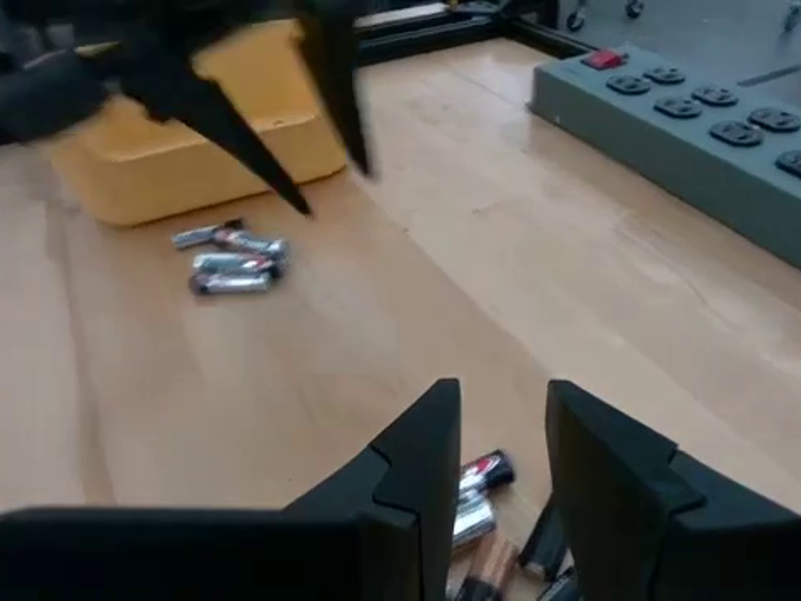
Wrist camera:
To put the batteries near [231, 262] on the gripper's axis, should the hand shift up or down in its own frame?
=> Down.
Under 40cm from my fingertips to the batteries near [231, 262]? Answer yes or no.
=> Yes.
